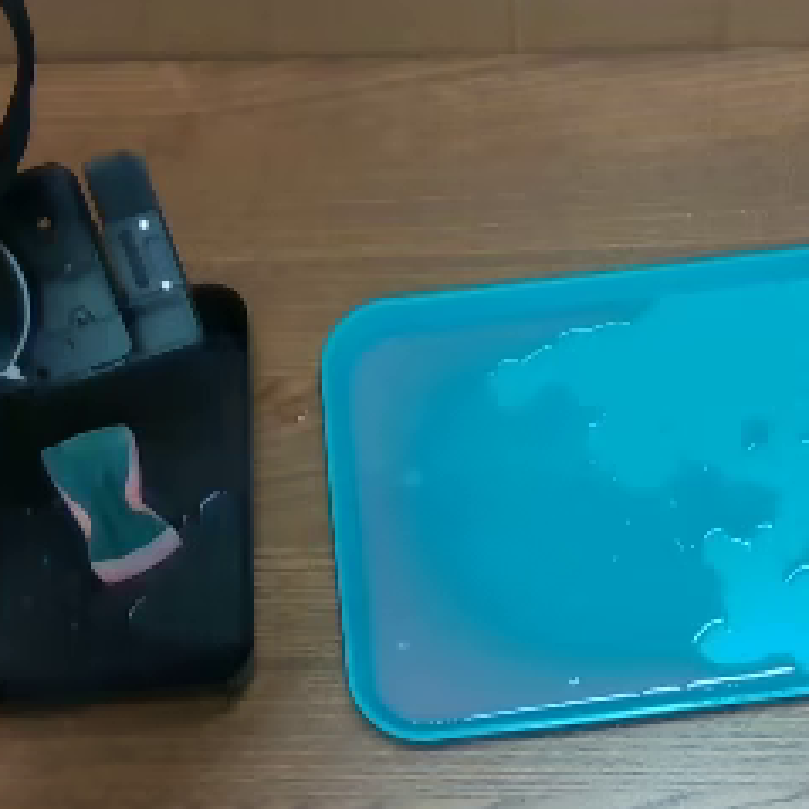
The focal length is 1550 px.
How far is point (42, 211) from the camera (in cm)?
50.1
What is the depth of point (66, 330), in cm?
50.7
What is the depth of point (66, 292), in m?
0.51
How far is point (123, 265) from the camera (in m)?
0.53
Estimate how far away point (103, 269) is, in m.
0.51
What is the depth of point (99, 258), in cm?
50.5
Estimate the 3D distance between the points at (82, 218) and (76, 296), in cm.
2.5
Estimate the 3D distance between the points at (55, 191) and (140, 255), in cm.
3.6
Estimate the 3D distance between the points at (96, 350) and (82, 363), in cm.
0.6
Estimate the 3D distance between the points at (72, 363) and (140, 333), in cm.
3.0
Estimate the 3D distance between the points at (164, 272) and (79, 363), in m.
0.04
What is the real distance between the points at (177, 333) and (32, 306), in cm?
5.3
